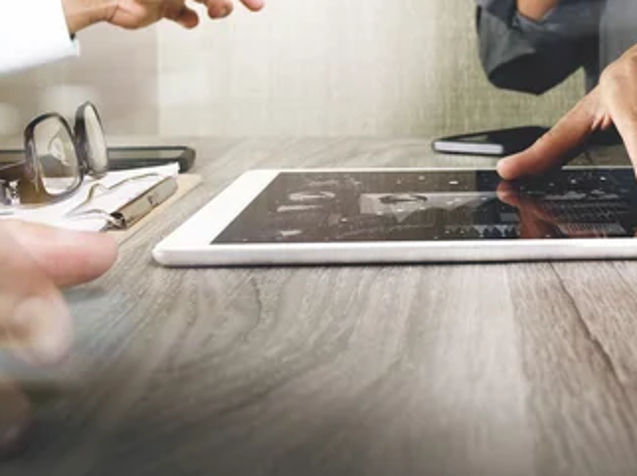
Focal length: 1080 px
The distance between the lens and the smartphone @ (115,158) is 25 inches.
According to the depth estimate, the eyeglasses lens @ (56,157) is 20 inches from the camera.
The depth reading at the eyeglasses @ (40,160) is 20 inches.
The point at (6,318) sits 12 inches from the camera.
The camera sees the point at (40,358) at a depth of 12 inches.
